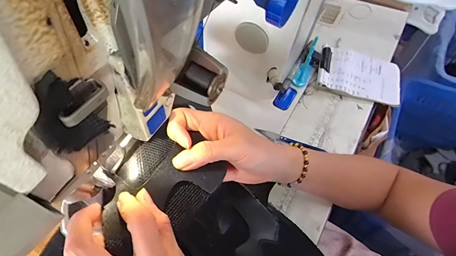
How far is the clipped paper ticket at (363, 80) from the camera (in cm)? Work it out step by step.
Edge pixels: (319, 68), (400, 87)
True size ≈ 15.4 cm
Size in the image = √((400 - 319)² + (87 - 68)²) = 83 px
Focal length ≈ 280 px
Distance = focal length × true size / size in the image = 280 × 15.4 / 83 = 52.0 cm
